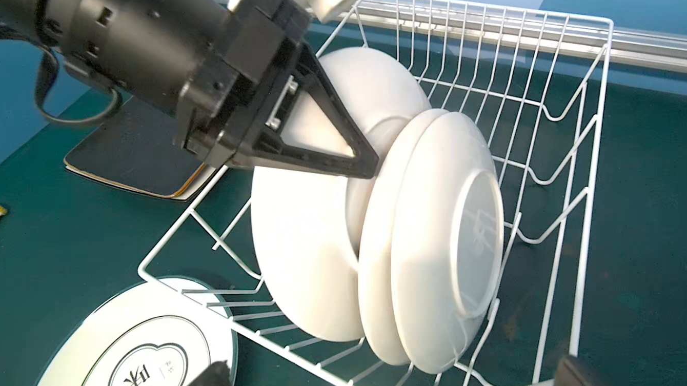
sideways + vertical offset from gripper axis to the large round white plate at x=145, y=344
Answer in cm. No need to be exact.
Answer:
Left by 25cm, then down by 22cm
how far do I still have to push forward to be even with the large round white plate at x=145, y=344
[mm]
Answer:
188mm
